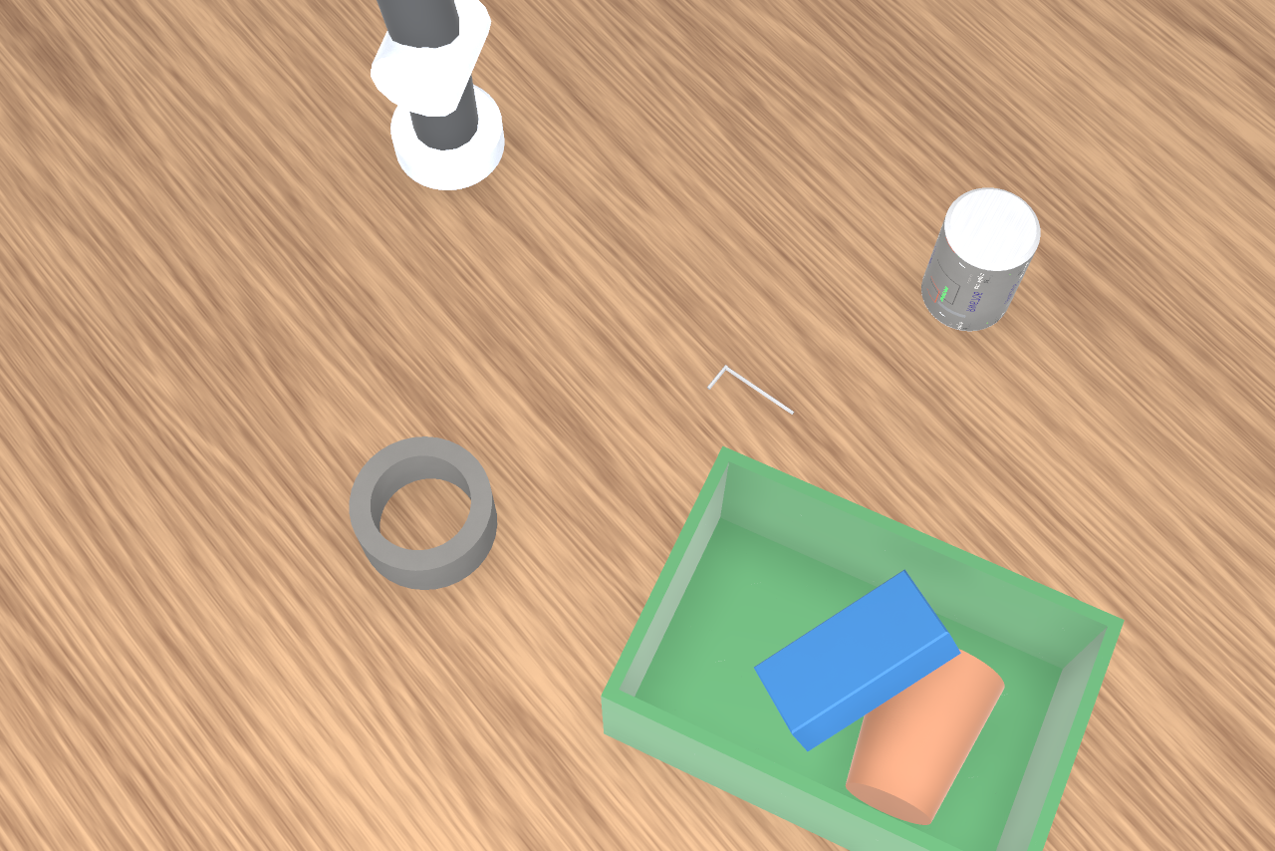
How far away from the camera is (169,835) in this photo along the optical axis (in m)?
1.089

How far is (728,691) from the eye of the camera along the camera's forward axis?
1.130m

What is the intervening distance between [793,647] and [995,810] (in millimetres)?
199

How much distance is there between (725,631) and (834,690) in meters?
0.141

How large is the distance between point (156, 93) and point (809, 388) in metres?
0.636

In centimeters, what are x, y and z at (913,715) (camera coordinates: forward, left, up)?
(104.0, -19.0, -20.0)

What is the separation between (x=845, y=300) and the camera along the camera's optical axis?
126.4 cm

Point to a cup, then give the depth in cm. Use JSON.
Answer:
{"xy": [922, 739], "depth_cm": 103.4}

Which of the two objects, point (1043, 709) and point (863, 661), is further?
point (1043, 709)

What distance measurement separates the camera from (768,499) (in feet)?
3.630

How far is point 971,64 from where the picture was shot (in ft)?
4.462

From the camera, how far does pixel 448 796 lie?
43.35 inches

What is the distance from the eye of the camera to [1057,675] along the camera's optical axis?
44.70 inches

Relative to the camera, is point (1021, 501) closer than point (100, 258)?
Yes

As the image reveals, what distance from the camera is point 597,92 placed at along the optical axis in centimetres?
134.7

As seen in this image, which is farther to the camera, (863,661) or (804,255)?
(804,255)

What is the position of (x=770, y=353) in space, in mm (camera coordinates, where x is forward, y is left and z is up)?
(1245, -109, 59)

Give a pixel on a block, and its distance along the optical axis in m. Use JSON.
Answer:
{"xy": [856, 661], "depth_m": 1.030}

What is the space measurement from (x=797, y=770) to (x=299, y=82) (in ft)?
2.425
